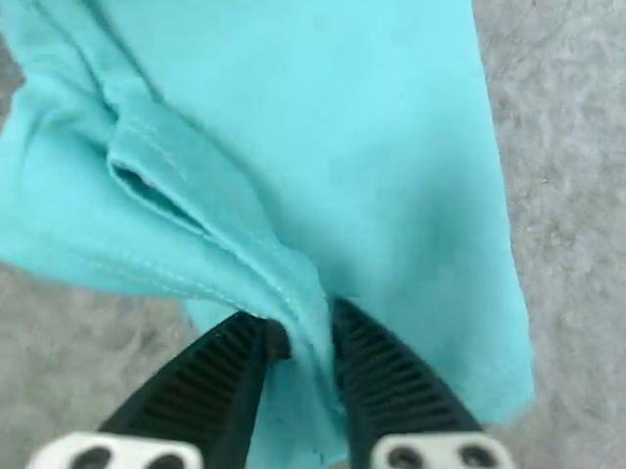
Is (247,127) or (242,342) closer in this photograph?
(242,342)

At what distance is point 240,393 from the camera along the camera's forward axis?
0.093 meters

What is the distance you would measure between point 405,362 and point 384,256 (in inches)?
2.44

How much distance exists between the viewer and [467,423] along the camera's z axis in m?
0.083

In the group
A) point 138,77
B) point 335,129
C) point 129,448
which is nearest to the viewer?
point 129,448

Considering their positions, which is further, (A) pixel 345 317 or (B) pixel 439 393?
(A) pixel 345 317

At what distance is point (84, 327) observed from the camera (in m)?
0.148

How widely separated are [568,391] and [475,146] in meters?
0.138

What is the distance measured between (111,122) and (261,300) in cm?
6.4

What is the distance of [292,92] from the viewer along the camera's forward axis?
14.3cm

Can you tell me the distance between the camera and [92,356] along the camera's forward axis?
15.0 cm

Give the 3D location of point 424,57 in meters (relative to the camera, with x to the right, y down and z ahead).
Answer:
(0.035, -0.061, 0.152)

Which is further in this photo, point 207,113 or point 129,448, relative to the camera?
point 207,113

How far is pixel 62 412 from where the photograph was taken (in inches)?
5.95

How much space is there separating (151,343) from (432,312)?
0.102 metres

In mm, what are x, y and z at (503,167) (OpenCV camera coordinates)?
(74, -28, 181)

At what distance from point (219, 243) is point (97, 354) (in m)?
0.067

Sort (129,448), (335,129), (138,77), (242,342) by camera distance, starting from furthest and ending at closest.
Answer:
(335,129) > (138,77) > (242,342) > (129,448)

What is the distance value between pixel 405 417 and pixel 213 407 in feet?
0.124

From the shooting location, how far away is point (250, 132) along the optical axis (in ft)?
0.465

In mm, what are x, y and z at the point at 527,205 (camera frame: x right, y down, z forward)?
(87, -13, 188)

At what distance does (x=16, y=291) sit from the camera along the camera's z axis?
0.140 m

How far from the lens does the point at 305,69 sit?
14.3cm
